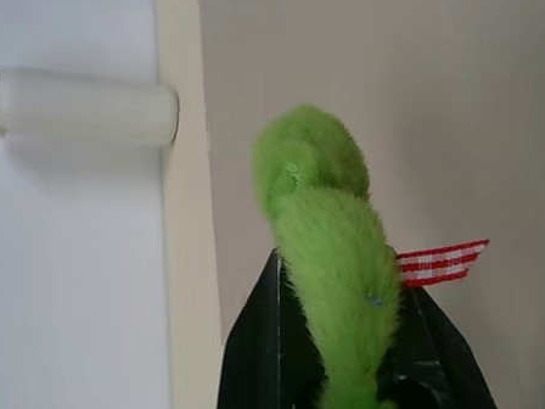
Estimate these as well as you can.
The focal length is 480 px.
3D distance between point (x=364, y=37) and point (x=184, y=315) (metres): 0.40
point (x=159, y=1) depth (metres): 0.69
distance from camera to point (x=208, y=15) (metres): 0.50
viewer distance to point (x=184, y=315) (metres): 0.55
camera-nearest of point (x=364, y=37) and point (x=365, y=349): point (x=365, y=349)
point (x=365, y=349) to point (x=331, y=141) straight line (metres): 0.04
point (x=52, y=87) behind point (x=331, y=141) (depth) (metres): 0.43
